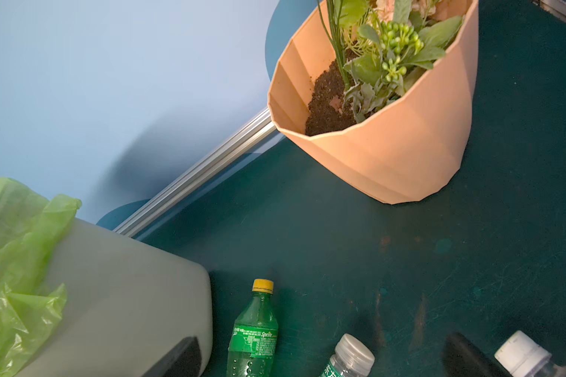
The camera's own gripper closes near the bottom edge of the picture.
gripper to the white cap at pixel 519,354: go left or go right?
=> The answer is right.
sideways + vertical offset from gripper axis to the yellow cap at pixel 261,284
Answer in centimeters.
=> It's 7.2cm left and 17.5cm down.
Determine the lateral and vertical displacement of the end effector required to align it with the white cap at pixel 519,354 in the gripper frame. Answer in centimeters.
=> It's 15.9cm right and 9.4cm down.
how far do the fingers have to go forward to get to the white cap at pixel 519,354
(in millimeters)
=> 59mm along the approach axis.
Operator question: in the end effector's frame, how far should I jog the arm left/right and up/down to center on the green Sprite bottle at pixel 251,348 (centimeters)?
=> Go 7.7cm left and 21.2cm down.
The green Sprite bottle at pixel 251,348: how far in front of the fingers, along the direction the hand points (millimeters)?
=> 149mm forward.
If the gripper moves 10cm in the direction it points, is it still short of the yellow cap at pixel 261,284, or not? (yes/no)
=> yes
